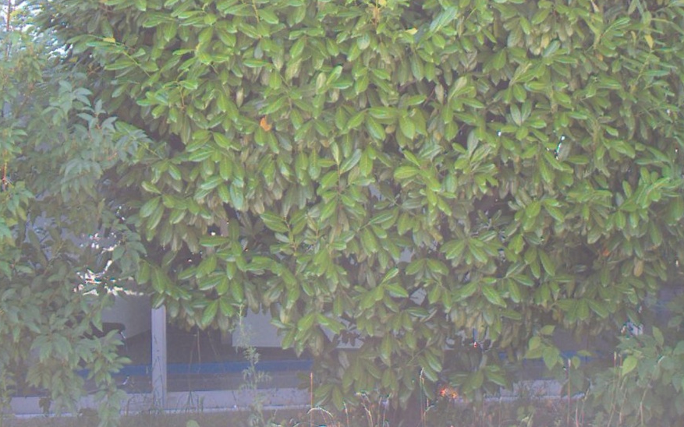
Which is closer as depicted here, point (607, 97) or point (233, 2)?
point (233, 2)

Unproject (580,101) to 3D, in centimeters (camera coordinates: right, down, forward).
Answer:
(100, -45, 526)

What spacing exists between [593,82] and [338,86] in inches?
46.4

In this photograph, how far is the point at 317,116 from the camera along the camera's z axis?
4925mm

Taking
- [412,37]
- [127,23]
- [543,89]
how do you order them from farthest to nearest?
[127,23]
[543,89]
[412,37]

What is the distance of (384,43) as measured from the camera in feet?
16.1

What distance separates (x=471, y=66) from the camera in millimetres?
5153

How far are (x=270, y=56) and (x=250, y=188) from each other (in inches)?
20.9

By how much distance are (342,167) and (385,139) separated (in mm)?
253

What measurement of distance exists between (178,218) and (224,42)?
748 mm

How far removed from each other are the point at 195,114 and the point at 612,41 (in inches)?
68.9

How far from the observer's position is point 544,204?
530 centimetres

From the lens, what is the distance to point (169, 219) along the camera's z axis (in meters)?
5.41

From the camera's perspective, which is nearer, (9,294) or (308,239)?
(9,294)

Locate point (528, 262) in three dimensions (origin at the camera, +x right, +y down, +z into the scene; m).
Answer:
(0.81, 0.20, 5.50)

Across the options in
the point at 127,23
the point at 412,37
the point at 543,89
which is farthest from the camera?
the point at 127,23

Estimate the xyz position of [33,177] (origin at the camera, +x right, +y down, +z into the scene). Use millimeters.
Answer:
(-1265, -141, 5150)

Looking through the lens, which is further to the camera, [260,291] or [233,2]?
[260,291]

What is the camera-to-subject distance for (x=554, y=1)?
17.1 feet

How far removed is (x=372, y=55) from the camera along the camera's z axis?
4920 mm

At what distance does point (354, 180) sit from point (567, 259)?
1.17 meters

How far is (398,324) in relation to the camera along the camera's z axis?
5491 mm

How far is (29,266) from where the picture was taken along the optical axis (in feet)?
17.2
